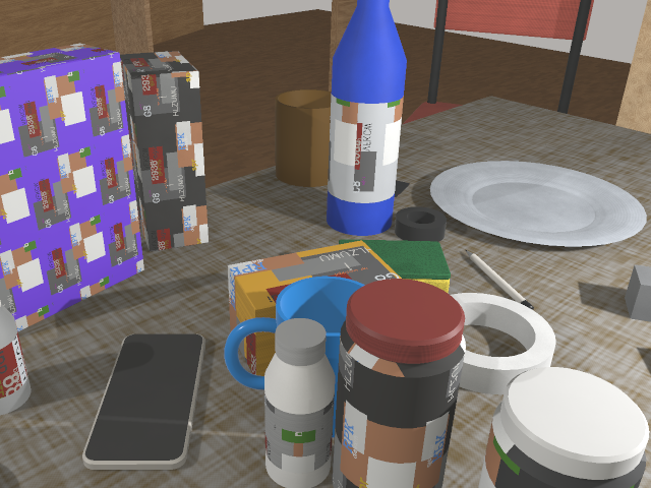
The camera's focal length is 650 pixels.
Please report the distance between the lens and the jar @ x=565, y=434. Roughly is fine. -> 13 inches.
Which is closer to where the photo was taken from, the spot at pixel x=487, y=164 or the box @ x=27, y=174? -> The box @ x=27, y=174.
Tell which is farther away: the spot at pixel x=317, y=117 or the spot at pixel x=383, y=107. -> The spot at pixel x=317, y=117.
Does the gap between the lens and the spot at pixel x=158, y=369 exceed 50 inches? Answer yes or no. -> No.
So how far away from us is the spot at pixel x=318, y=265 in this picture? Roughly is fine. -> 21 inches.
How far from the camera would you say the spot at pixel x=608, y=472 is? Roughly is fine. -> 12 inches.
